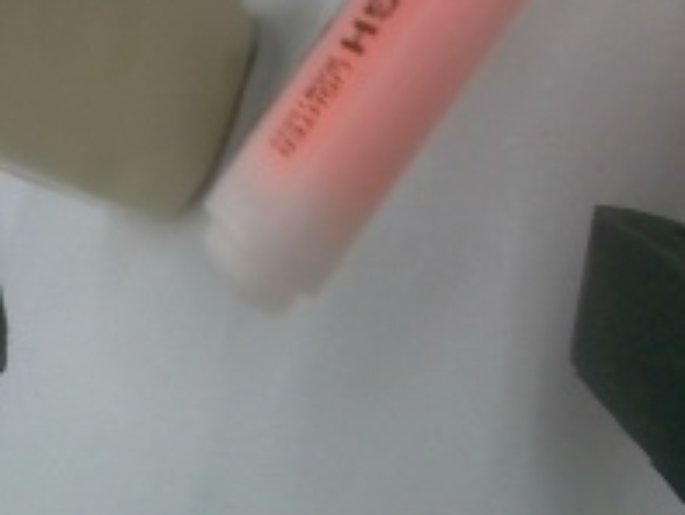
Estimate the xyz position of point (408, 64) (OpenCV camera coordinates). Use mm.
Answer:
(9, -27, 105)

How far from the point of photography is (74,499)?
0.243 meters

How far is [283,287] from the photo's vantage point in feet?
0.365

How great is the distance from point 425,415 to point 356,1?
0.301 ft

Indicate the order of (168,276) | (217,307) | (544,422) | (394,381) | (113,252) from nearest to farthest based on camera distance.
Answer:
1. (544,422)
2. (394,381)
3. (217,307)
4. (168,276)
5. (113,252)

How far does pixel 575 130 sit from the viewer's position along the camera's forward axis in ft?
0.540

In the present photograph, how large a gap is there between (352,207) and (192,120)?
0.133m

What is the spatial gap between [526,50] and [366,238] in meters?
0.058

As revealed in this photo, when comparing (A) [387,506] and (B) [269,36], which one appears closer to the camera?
(A) [387,506]

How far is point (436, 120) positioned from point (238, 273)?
0.120 feet

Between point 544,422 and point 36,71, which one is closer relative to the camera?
point 544,422

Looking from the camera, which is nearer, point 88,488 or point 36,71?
point 36,71

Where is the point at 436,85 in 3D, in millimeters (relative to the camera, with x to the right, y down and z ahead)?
(13, -24, 107)

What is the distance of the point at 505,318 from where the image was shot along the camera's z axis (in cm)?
16.2

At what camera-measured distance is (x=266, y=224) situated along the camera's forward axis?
10.8 cm

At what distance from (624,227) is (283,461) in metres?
0.119

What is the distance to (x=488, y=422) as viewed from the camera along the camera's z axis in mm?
159

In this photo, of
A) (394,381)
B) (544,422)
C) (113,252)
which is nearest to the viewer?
(544,422)

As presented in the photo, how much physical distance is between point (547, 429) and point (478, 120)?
0.234ft

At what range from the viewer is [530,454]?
15.1 cm

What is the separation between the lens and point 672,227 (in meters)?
0.095

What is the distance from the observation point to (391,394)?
0.175 m

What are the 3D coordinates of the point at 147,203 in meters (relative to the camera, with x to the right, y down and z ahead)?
(-0.062, -0.017, 0.234)
